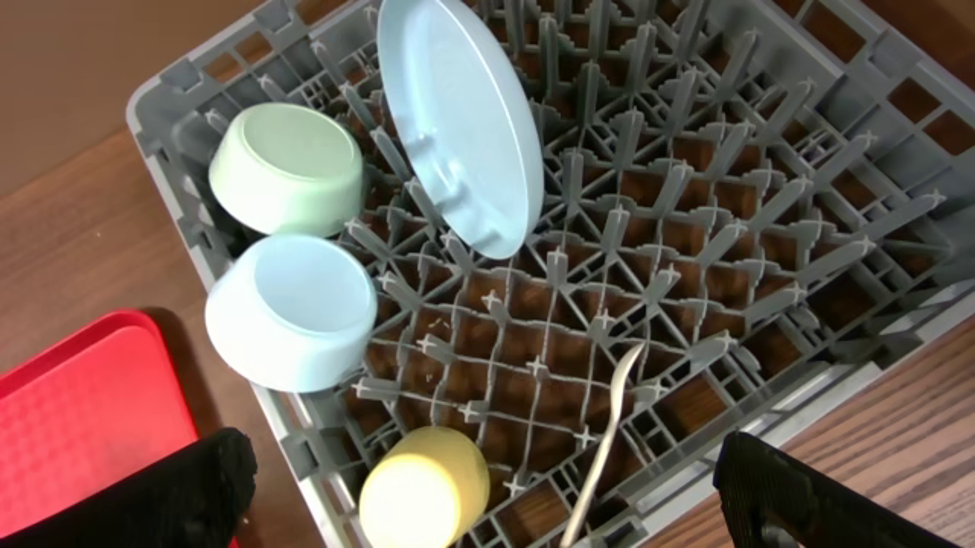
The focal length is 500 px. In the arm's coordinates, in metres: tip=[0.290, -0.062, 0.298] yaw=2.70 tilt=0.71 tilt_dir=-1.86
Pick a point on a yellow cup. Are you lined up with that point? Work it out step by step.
Yellow cup: pixel (428, 484)
Where the gripper would land if lowered vertically: (530, 424)
Offset right in the picture ≈ -0.053 m
Offset up in the picture ≈ -0.031 m
Picture right, in the arm's axes = (cos(yaw), sin(yaw)) = (cos(2.70), sin(2.70)) = (-0.904, 0.427)
Picture up, in the arm's axes = (-sin(yaw), cos(yaw)) = (-0.427, -0.904)
Move = offset right × picture right + offset up × picture up = -0.053 × (-0.904, 0.427) + (-0.031) × (-0.427, -0.904) = (0.061, 0.005) m
Target = tip + move = (0.290, -0.062) + (0.061, 0.005) = (0.351, -0.057) m
Distance to move = √(0.061² + 0.005²) = 0.061 m
Lined up (within 0.02 m)? 0.061 ≥ 0.02, so no
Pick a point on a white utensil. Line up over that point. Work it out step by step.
White utensil: pixel (617, 387)
Where the gripper would land if lowered vertically: (530, 424)
Offset right in the picture ≈ 0.061 m
Offset up in the picture ≈ 0.027 m
Picture right, in the arm's axes = (cos(yaw), sin(yaw)) = (cos(2.70), sin(2.70)) = (-0.904, 0.427)
Picture up, in the arm's axes = (-sin(yaw), cos(yaw)) = (-0.427, -0.904)
Move = offset right × picture right + offset up × picture up = 0.061 × (-0.904, 0.427) + 0.027 × (-0.427, -0.904) = (-0.067, 0.002) m
Target = tip + move = (0.290, -0.062) + (-0.067, 0.002) = (0.223, -0.060) m
Distance to move = √((-0.067)² + 0.002²) = 0.067 m
Already lined up (within 0.02 m)? 0.067 ≥ 0.02, so no
